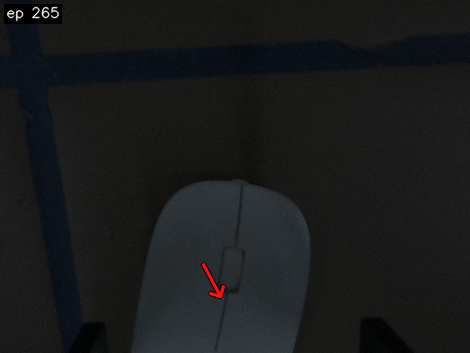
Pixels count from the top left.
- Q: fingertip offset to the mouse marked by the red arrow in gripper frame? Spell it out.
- Left zero centimetres / up two centimetres / back one centimetre.
